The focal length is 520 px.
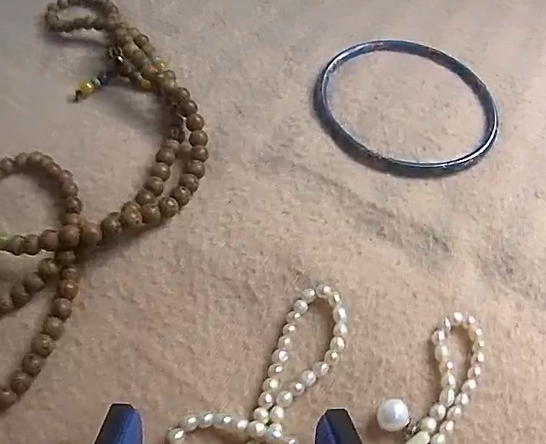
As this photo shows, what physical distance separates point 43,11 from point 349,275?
0.223 meters

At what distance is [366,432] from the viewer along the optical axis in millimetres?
128

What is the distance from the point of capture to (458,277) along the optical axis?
0.152 meters

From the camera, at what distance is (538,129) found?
0.185 meters

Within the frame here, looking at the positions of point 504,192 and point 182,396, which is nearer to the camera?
point 182,396

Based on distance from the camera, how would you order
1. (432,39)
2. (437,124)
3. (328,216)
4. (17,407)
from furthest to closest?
(432,39) → (437,124) → (328,216) → (17,407)

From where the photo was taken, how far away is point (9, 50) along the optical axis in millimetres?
235

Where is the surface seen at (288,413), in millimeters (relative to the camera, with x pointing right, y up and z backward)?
(5, -51, -132)

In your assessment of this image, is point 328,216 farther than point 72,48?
No

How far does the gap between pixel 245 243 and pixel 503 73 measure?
5.41 inches

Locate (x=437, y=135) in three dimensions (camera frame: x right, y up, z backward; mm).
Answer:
(61, 33, -184)

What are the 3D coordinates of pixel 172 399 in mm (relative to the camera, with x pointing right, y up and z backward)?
(-27, -49, -135)

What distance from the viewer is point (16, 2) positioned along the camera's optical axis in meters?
0.262

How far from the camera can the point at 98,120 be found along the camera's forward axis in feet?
0.651

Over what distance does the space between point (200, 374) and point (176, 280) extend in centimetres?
3.1

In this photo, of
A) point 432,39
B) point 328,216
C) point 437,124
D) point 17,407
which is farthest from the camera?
point 432,39

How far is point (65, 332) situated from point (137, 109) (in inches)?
3.77

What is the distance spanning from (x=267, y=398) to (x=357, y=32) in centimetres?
16.3

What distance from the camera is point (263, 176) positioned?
17.6 cm

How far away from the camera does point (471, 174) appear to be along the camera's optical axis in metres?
0.174

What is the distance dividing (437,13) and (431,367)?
173 mm

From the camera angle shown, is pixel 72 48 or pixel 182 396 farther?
pixel 72 48

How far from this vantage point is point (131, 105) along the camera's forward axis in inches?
7.94
